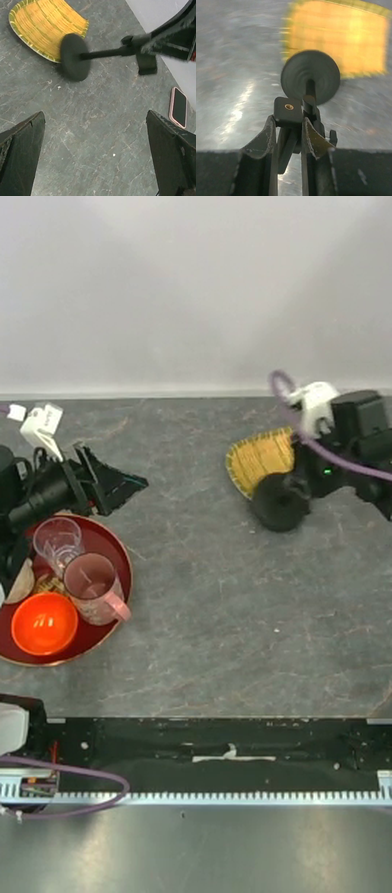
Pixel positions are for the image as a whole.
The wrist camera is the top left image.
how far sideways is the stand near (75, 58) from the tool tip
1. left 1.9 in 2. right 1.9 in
1.
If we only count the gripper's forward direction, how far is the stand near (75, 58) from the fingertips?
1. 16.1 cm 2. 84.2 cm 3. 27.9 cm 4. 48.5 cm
3.
